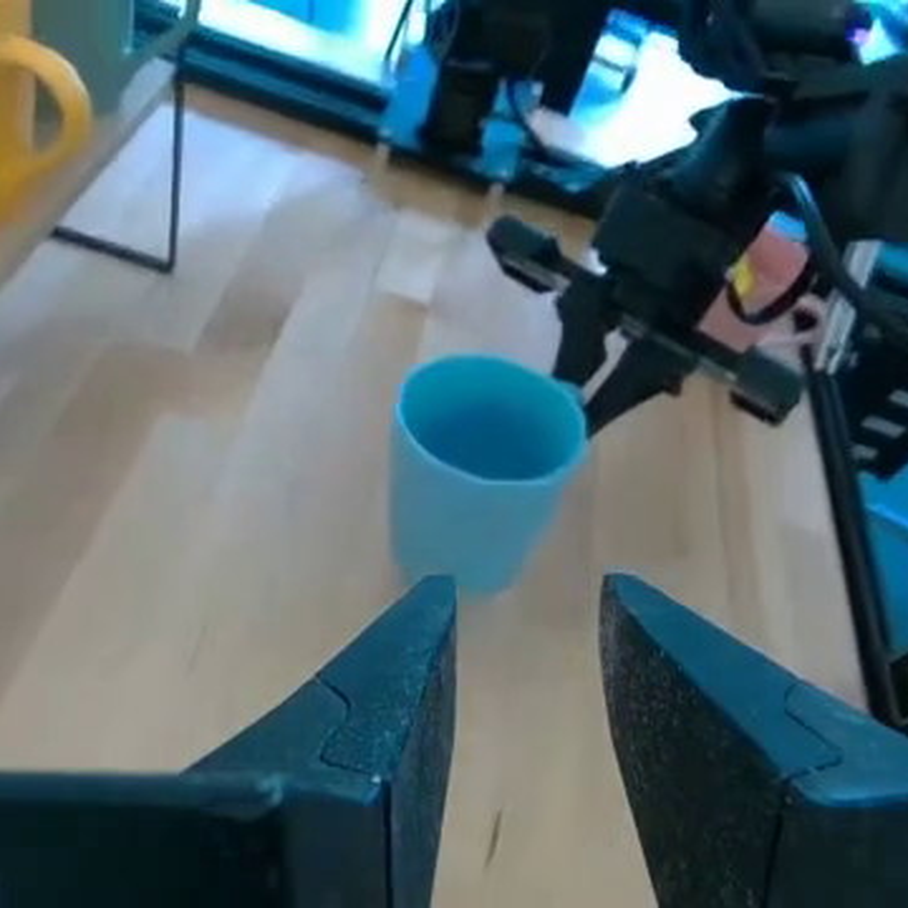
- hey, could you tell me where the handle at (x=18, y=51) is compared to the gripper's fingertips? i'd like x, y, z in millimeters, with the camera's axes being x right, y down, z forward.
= (-167, -170, 186)
